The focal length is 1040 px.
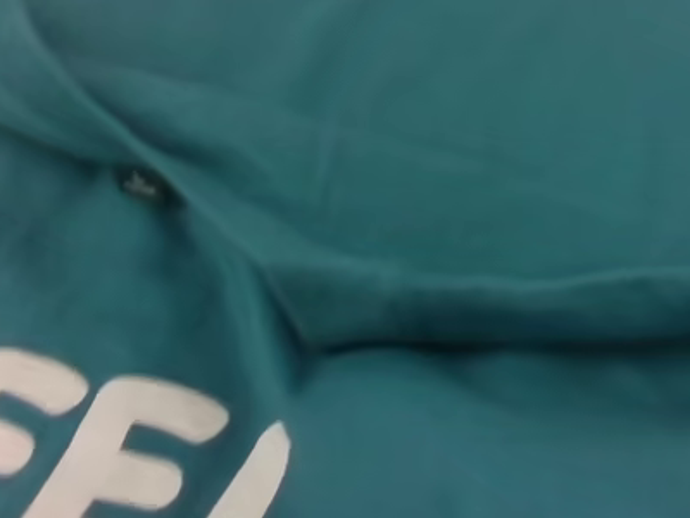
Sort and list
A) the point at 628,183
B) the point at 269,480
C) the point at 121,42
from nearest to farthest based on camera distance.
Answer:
the point at 269,480 → the point at 628,183 → the point at 121,42

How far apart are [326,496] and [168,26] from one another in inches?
8.11

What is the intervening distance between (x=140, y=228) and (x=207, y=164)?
0.105 ft

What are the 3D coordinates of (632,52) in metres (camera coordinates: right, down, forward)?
(0.102, -0.074, 0.365)

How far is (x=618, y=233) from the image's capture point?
313mm

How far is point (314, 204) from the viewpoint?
1.081ft

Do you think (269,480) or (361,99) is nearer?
(269,480)

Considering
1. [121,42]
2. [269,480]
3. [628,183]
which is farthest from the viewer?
[121,42]

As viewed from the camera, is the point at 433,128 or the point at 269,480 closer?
the point at 269,480

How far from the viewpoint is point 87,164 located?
0.347m

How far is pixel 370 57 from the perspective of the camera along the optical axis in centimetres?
37.2

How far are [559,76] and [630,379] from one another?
0.127m

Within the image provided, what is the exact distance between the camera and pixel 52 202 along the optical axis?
0.338m

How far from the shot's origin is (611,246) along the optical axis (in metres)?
0.311

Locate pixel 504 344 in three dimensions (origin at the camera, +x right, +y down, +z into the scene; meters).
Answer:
(0.044, 0.024, 0.287)

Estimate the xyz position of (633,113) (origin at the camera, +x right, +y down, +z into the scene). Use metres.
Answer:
(0.097, -0.049, 0.346)

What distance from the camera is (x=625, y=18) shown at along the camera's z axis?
377mm

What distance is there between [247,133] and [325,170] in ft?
0.100

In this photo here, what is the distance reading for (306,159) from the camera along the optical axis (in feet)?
1.117

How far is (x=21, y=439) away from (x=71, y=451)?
14 mm

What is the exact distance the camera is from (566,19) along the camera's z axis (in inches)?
14.97

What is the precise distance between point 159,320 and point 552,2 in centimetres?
19.3

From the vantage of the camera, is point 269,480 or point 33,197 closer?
point 269,480
